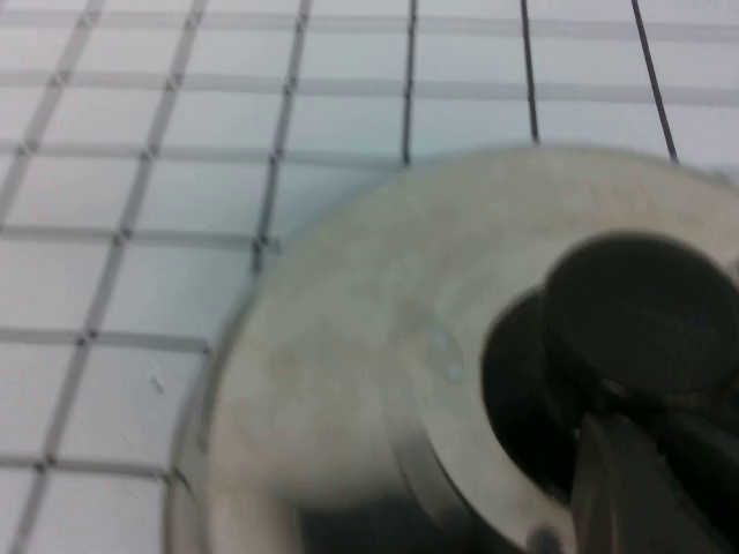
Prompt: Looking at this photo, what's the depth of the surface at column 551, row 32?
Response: 35.3 cm

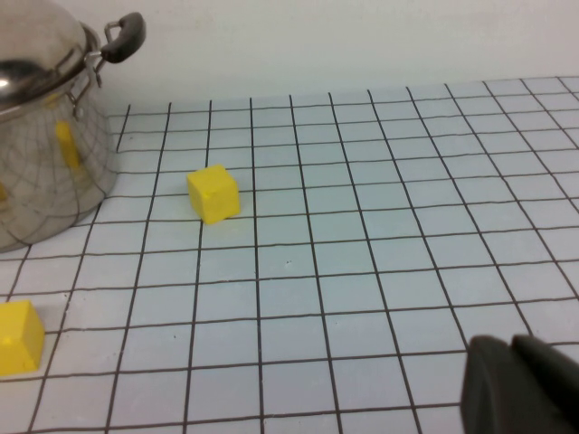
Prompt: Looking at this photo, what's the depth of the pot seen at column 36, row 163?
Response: 41.0 cm

